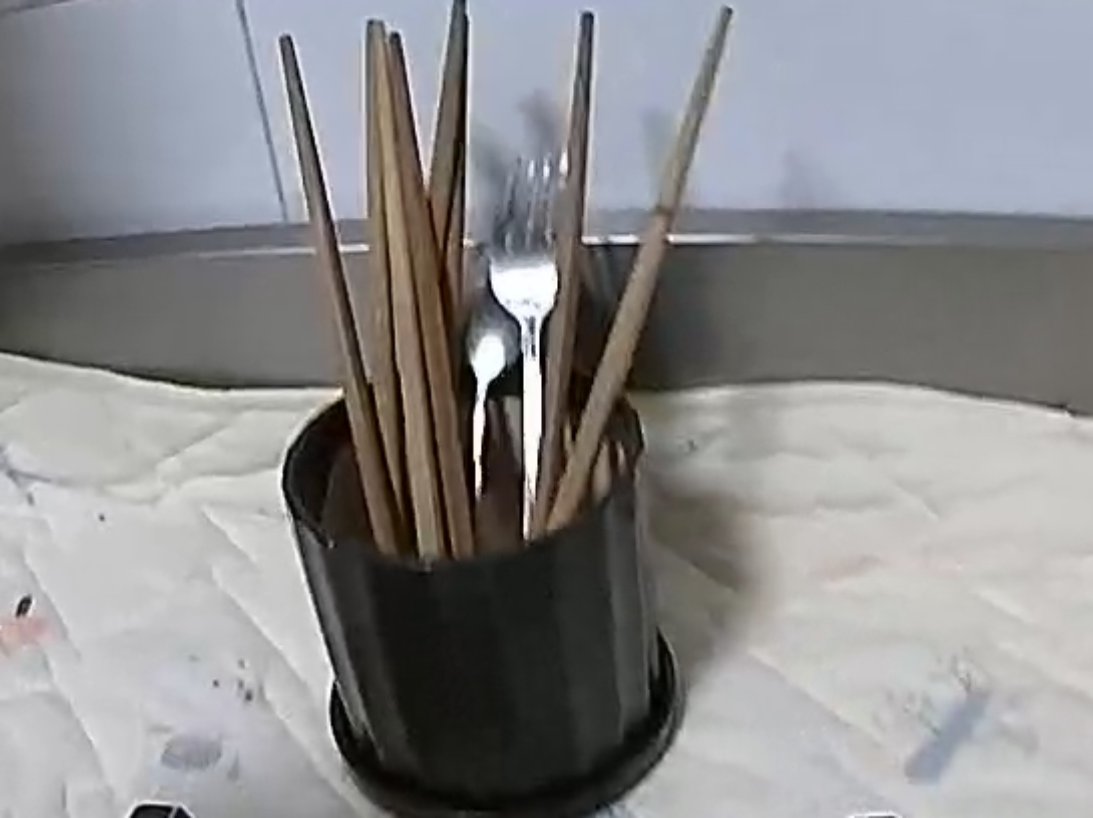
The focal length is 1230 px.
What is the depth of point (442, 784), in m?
0.36
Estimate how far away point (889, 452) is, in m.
0.44
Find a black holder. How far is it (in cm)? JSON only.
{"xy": [506, 688], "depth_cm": 33.4}
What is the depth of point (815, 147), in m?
0.42
